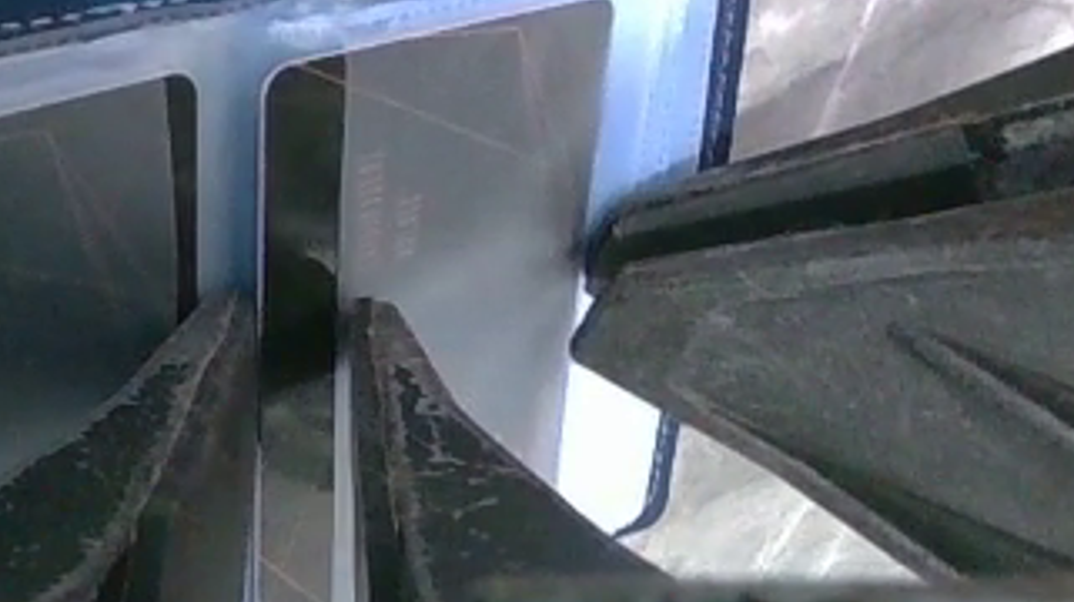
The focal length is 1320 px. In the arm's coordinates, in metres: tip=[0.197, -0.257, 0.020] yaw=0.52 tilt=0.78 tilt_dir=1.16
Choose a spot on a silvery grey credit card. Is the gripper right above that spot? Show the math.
Silvery grey credit card: at (433, 155)
Where the gripper would land: (299, 290)
Gap right in the picture ≈ 0.016 m
Gap up in the picture ≈ 0.016 m
Picture right, in the arm's axes = (cos(yaw), sin(yaw)) = (cos(0.52), sin(0.52)) = (0.868, 0.497)
Picture up, in the arm's axes = (-sin(yaw), cos(yaw)) = (-0.497, 0.868)
Move = gap right · picture right + gap up · picture up = 0.016 · (0.868, 0.497) + 0.016 · (-0.497, 0.868) = (0.006, 0.022) m
Target = tip + move = (0.197, -0.257) + (0.006, 0.022) = (0.203, -0.235) m
Length of the move = √(0.006² + 0.022²) = 0.023 m
Lined up (within 0.02 m)? 0.023 ≥ 0.02, so no
